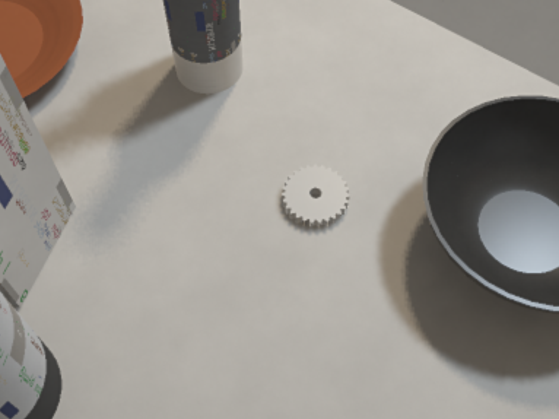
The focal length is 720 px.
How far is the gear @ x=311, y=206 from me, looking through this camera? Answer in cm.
Roughly 56 centimeters
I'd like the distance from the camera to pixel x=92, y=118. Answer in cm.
Roughly 61 centimeters
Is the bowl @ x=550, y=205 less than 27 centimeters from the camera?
No
